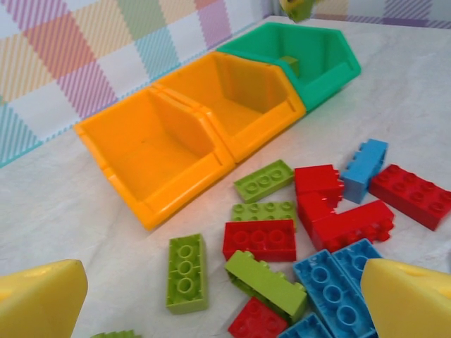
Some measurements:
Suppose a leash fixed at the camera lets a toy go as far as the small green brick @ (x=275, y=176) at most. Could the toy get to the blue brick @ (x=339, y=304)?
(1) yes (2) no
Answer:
1
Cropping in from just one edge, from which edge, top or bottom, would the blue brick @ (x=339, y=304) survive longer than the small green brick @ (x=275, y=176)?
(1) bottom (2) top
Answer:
2
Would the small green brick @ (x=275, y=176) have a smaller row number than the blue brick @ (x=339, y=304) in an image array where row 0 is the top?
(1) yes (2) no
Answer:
1
